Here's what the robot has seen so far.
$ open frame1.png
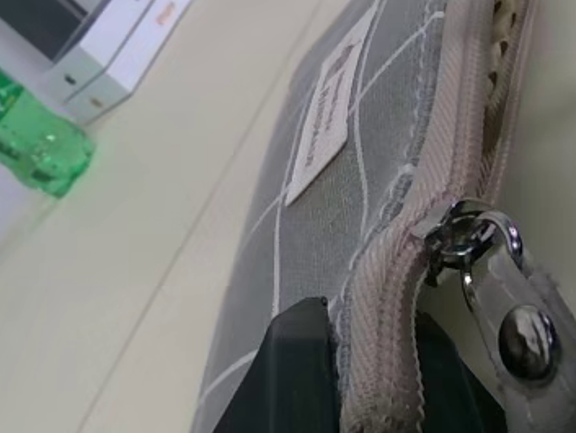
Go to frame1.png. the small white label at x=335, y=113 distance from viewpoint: 15.8cm
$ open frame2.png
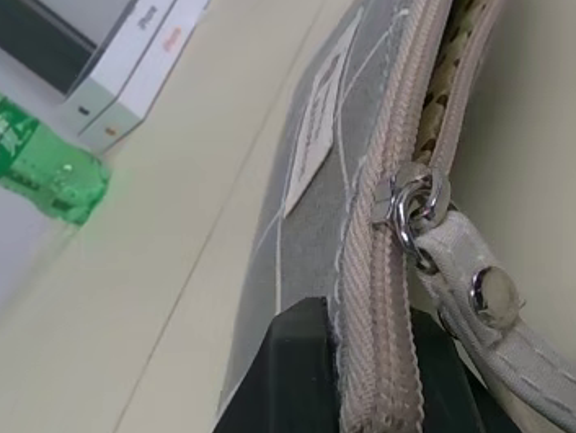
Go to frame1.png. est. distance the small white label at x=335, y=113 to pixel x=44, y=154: 36.4cm
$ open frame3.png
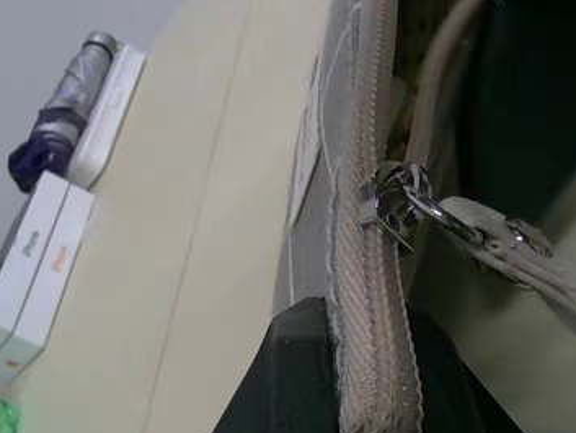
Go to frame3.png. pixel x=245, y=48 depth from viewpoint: 42.9cm
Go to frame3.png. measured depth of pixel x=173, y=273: 34.0cm
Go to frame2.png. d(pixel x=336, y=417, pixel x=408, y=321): 1.5cm
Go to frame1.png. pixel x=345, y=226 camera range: 12.0cm
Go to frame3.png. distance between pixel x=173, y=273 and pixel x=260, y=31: 17.0cm
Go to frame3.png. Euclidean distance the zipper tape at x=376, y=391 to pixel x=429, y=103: 5.8cm
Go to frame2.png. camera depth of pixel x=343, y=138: 13.6cm
